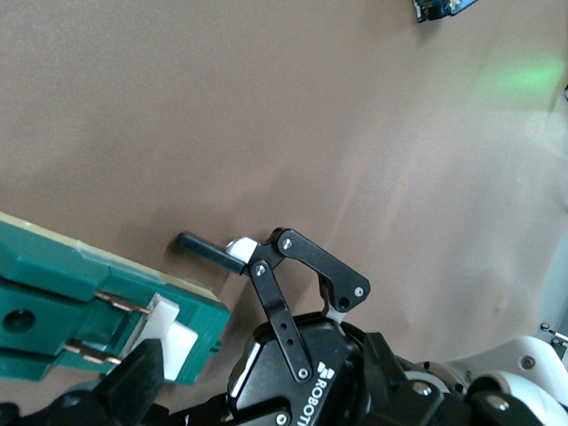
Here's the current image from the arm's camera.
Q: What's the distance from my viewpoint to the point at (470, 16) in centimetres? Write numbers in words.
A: twenty-nine centimetres
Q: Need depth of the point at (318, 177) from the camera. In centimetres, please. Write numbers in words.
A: twenty-three centimetres
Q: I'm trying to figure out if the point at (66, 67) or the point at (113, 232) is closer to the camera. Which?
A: the point at (66, 67)
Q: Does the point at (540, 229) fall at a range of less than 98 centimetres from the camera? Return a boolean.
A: true
